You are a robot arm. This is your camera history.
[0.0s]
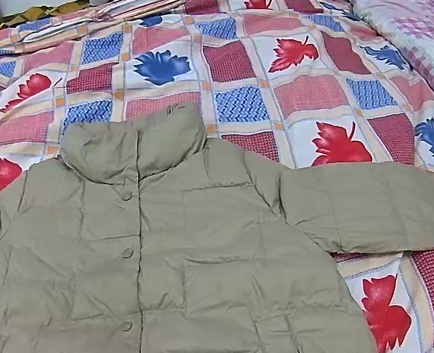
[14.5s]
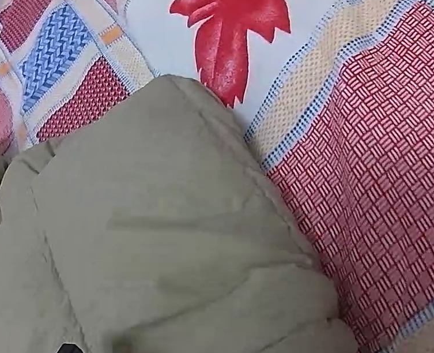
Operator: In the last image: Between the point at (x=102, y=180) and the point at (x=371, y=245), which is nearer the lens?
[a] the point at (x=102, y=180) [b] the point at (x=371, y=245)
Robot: [b]
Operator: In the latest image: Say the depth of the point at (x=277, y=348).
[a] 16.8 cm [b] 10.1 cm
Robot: [b]
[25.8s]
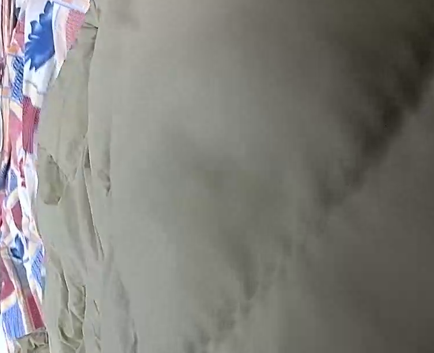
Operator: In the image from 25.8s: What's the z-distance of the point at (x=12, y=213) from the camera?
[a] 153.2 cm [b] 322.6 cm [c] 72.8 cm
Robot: [c]
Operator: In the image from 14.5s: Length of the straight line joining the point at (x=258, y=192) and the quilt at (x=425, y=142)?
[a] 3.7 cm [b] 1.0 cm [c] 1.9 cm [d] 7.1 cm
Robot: [d]
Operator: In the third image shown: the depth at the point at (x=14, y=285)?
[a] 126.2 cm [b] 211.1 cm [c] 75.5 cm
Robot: [c]
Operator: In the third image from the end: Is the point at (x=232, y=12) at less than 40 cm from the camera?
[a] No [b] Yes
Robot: [a]
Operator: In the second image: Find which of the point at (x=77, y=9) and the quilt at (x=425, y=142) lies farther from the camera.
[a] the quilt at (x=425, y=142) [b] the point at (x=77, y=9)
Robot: [b]
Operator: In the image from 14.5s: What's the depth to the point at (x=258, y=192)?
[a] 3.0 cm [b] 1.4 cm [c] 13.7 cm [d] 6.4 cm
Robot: [c]
